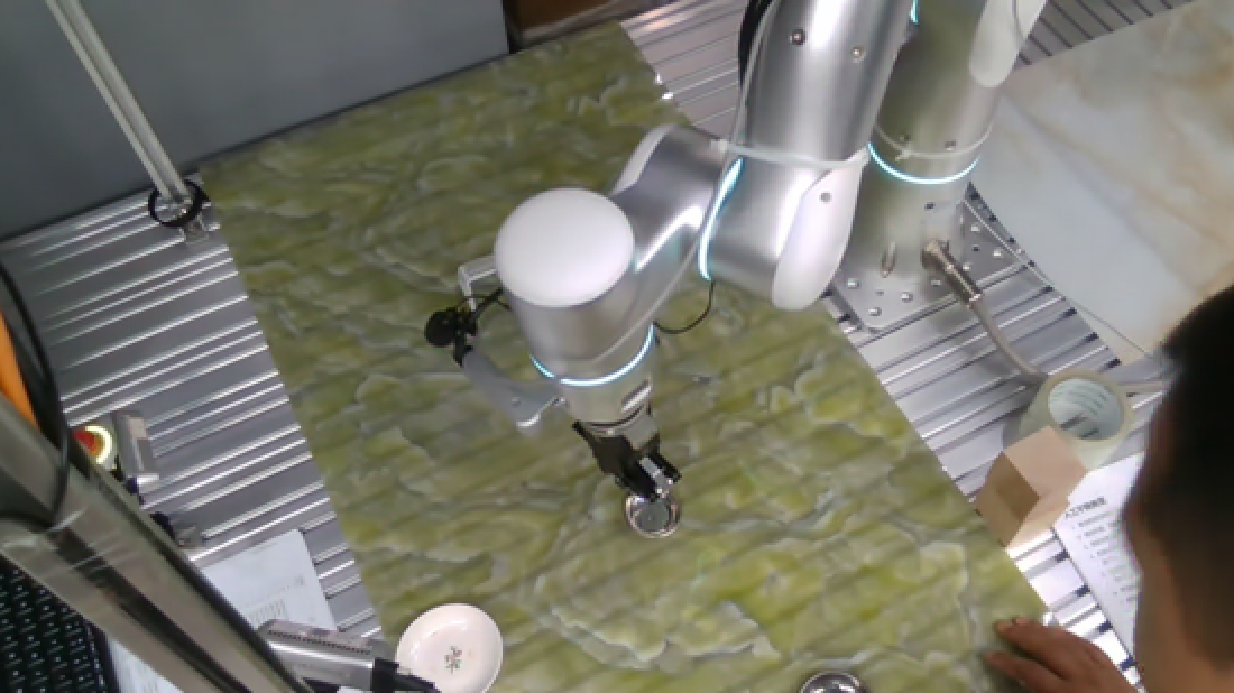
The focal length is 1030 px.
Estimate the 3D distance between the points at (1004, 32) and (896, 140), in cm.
18.0
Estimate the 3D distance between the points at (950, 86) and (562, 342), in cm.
51.3
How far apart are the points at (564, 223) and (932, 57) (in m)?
0.506
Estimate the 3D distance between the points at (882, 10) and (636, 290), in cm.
24.3
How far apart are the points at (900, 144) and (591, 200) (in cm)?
52.8
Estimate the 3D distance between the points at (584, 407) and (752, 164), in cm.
23.9
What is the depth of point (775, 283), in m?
0.734
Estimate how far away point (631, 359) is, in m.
0.787
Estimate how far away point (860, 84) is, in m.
0.670
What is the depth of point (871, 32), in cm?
65.1
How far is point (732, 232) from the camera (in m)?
0.730
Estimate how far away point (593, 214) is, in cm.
66.5
